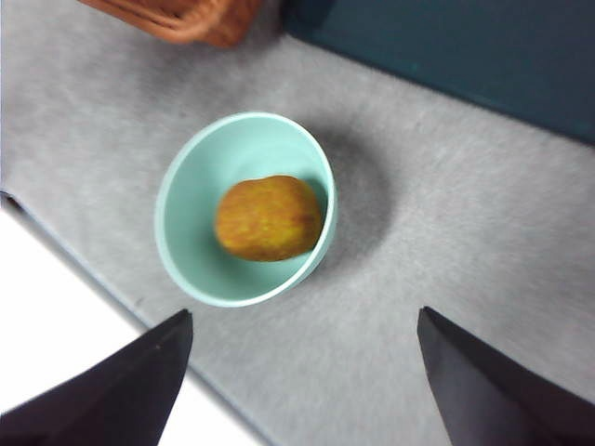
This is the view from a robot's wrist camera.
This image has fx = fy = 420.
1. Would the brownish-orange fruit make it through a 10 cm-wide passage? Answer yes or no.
Yes.
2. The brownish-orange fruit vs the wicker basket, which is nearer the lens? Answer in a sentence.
The brownish-orange fruit is closest.
